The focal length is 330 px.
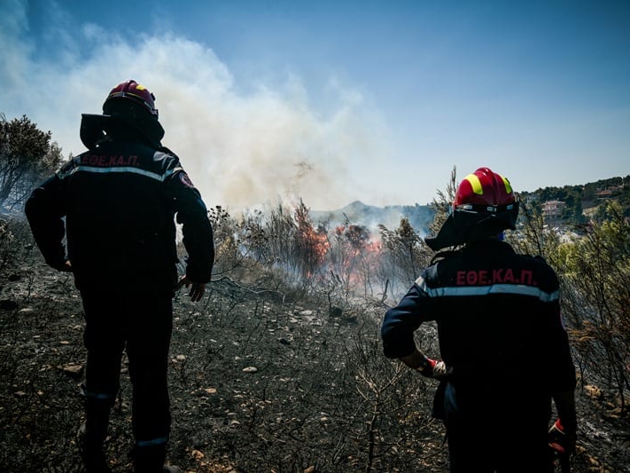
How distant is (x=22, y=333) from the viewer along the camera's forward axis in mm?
3604

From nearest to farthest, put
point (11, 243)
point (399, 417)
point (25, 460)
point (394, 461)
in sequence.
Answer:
1. point (25, 460)
2. point (394, 461)
3. point (399, 417)
4. point (11, 243)

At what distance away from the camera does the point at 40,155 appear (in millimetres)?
10061

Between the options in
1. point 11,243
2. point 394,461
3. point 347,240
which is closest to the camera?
point 394,461

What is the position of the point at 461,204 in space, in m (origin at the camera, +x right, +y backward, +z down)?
(0.75, -1.68, -0.16)

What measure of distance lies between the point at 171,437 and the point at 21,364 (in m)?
1.67

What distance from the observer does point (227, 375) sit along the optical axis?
12.2 ft

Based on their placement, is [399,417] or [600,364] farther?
[600,364]

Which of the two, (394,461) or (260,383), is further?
(260,383)

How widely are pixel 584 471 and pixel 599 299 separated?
2386 millimetres

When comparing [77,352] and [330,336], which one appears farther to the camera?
[330,336]

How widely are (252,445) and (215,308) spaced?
3684mm

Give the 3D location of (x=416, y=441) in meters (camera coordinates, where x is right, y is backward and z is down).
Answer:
(0.93, -3.01, 1.88)

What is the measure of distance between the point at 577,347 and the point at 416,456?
3632mm

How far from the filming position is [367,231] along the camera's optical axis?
14.4 meters

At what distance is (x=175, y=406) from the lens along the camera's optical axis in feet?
9.62

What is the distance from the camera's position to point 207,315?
18.3 ft

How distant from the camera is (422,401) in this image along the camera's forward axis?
373cm

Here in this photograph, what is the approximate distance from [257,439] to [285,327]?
3268mm

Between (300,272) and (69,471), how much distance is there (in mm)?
8676

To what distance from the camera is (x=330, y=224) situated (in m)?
12.9

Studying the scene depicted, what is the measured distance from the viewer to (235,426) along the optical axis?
280 centimetres

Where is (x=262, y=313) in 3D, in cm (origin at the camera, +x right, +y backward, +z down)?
(-101, -641, 150)
